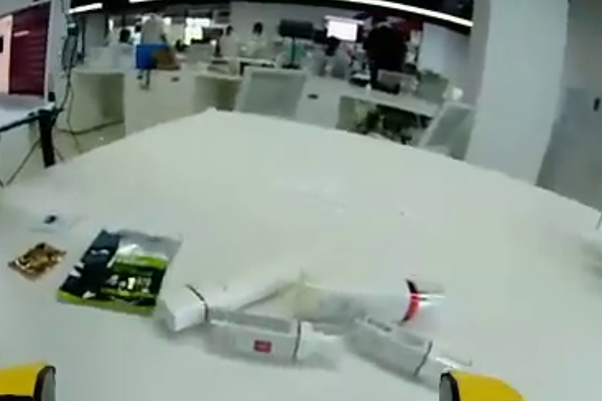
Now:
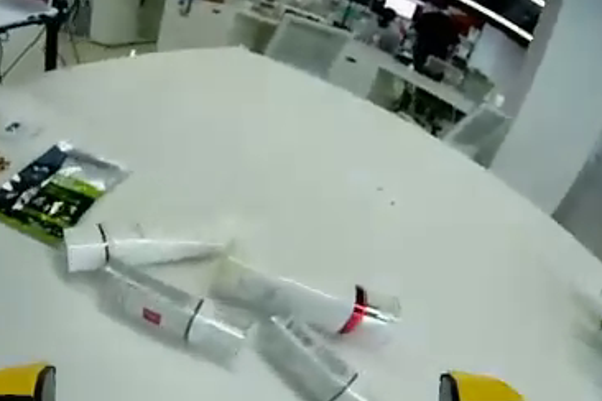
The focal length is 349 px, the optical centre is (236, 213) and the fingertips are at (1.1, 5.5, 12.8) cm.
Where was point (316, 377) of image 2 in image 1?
[402, 354]
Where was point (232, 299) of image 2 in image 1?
[316, 318]
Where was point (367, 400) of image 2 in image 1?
[447, 359]
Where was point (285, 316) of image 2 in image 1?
[363, 317]
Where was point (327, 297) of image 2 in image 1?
[389, 294]
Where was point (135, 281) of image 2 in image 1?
[238, 324]
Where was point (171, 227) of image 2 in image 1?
[245, 275]
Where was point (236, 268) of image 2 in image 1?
[313, 292]
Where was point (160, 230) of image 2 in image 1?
[240, 280]
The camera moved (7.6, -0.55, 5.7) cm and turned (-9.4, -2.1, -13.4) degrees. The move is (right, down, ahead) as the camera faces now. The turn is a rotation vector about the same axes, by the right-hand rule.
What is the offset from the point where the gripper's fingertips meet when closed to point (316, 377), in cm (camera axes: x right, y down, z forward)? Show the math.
Same point in image 1: (402, 354)
Lens distortion: too large to triangulate
Depth by eye ~ 23.2 cm
Right of the camera ~ 5.9 cm
Down from the camera ~ 12.0 cm
From the fingertips = (right, down, depth) - fingertips = (5.9, 12.0, 23.2) - (1.1, 5.5, 12.8) = (4.8, 6.5, 10.4) cm
Would the fingertips close on that exact spot? no
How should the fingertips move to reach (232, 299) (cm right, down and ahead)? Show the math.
Same point in image 1: (316, 318)
Lens distortion: small
Corrected for the turn = (316, 318) rotated by (9.4, 2.1, 13.4) degrees = (307, 275)
Disparity in x = 307 - 232 = 75 px
Pixels from centre = 307 - 236 = 71 px
Depth = (focal length * move right - pixels from centre * move ahead) / disparity = (349 * 7.6 - 71 * 5.7) / 75 = (2652.4 - 404.7) / 75 = 2247.7 / 75 = 30.0 cm
Right of the camera ~ -0.4 cm
Down from the camera ~ 7.6 cm
From the fingertips = (right, down, depth) - fingertips = (-0.4, 7.6, 30.0) - (1.1, 5.5, 12.8) = (-1.5, 2.1, 17.2) cm
Would the fingertips close on that exact spot? no
